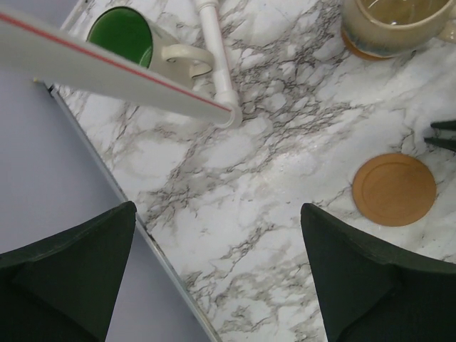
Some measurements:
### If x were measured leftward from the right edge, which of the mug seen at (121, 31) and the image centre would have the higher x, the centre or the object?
the object

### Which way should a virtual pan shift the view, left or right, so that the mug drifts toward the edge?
right

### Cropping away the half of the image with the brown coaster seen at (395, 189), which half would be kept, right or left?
left

